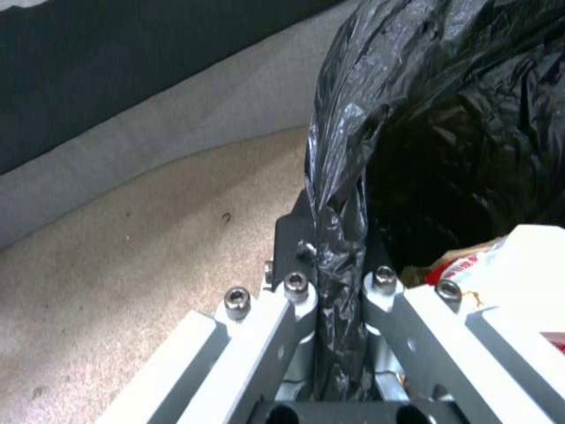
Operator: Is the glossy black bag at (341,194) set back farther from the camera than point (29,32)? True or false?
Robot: false
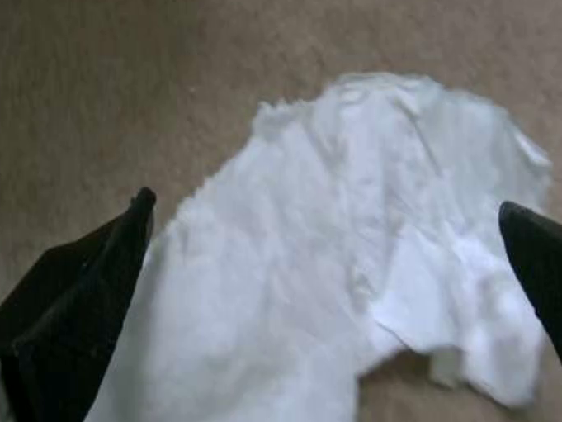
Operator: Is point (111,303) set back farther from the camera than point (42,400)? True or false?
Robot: true
